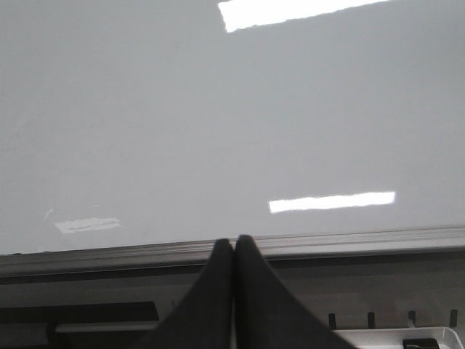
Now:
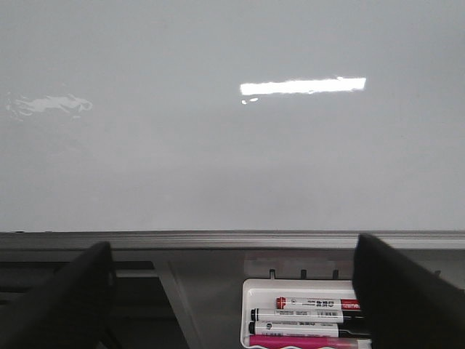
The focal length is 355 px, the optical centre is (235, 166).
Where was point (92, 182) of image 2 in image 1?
[98, 194]
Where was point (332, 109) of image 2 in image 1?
[336, 102]
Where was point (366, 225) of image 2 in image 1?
[391, 225]
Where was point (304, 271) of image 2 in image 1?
[332, 317]
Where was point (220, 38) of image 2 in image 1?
[225, 49]
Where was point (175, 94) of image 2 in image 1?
[183, 101]
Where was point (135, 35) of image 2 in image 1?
[150, 55]
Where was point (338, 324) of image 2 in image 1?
out of view
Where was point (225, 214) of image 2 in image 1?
[232, 220]
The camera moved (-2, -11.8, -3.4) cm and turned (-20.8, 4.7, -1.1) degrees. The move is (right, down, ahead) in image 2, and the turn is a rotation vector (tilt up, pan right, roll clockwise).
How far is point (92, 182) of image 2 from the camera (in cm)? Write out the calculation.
In image 1: (98, 194)
Lens distortion: small
Without the rotation = (98, 194) rotated by (20.8, -4.7, 1.1) degrees = (57, 58)
Shift in y = 58 - 182 = -124 px
Pixels from centre = 58 - 166 = -108 px
Depth = (focal length * move down - pixels from centre * move ahead) / shift = (355 * (-11.8) - (-108) * (-3.4)) / (-124) = (-4189 - 367.2) / (-124) = -4556.2 / (-124) = 36.7 cm
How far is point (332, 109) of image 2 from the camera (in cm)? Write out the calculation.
In image 1: (336, 102)
Lens distortion: small
Without the rotation = (336, 102) rotated by (20.8, -4.7, 1.1) degrees = (320, -42)
Shift in y = -42 - 109 = -151 px
Pixels from centre = -42 - 166 = -208 px
Depth = (focal length * move down - pixels from centre * move ahead) / shift = (355 * (-11.8) - (-208) * (-3.4)) / (-151) = (-4189 - 707.2) / (-151) = -4896.2 / (-151) = 32.4 cm
